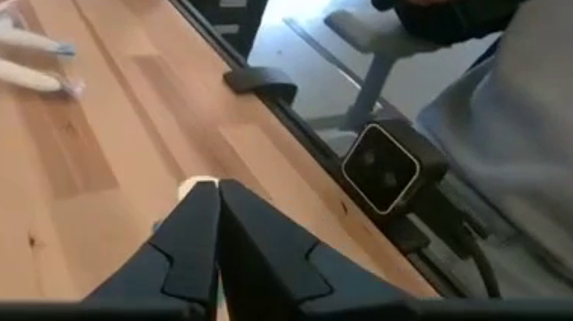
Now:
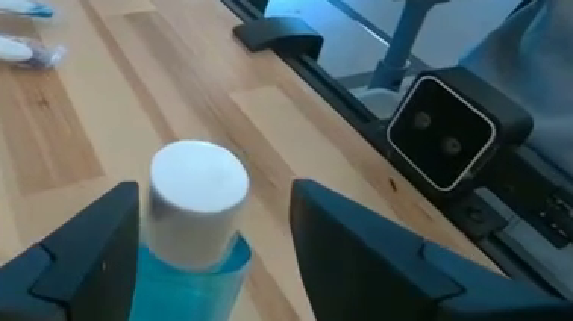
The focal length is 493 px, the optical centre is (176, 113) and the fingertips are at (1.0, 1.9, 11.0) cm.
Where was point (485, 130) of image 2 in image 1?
[412, 167]
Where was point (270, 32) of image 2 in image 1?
[253, 80]
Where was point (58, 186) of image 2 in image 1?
[83, 194]
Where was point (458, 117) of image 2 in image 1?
[394, 156]
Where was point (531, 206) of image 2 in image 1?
[446, 228]
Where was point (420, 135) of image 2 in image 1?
[367, 170]
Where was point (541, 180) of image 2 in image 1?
[452, 208]
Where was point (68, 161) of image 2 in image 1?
[91, 174]
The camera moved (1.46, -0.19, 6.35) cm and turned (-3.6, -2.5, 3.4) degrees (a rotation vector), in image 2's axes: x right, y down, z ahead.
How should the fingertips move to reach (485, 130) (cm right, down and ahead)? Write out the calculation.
In image 1: (412, 167)
Lens distortion: small
Corrected for the turn = (412, 167) rotated by (3.6, 2.5, -3.4) degrees = (440, 122)
Disparity in x = 440 - 485 = -45 px
Pixels from centre = 440 - 176 = 264 px
Depth = (focal length × move right - pixels from centre × move ahead) / disparity = (493 × 1.46 - 264 × 6.35) / (-45) = (719.78 - 1676.4) / (-45) = -956.62 / (-45) = 21.3 cm
Right of the camera ≈ 13.5 cm
Down from the camera ≈ 0.8 cm
From the fingertips = (right, down, depth) - fingertips = (13.5, 0.8, 21.3) - (1.0, 1.9, 11.0) = (12.5, -1.1, 10.3) cm
If I closed now, would that point be between the fingertips? no
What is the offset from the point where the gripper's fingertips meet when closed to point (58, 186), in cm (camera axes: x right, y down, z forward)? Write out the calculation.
In image 1: (83, 194)
Lens distortion: small
Corrected for the turn = (83, 194) rotated by (3.6, 2.5, -3.4) degrees = (110, 167)
Disparity in x = 110 - 58 = 52 px
Pixels from centre = 110 - 176 = -66 px
Depth = (focal length × move right - pixels from centre × move ahead) / disparity = (493 × 1.46 - (-66) × 6.35) / 52 = (719.78 - (-419.1)) / 52 = 1138.88 / 52 = 21.9 cm
Right of the camera = (x - centre x) × depth / focal length = (58 - 176) × 21.9 / 493 = -5.2 cm
Down from the camera = (y - centre y) × depth / focal length = (186 - 113) × 21.9 / 493 = 3.2 cm
From the fingertips = (right, down, depth) - fingertips = (-5.2, 3.2, 21.9) - (1.0, 1.9, 11.0) = (-6.2, 1.3, 10.9) cm
If I closed now, would that point be between the fingertips? no
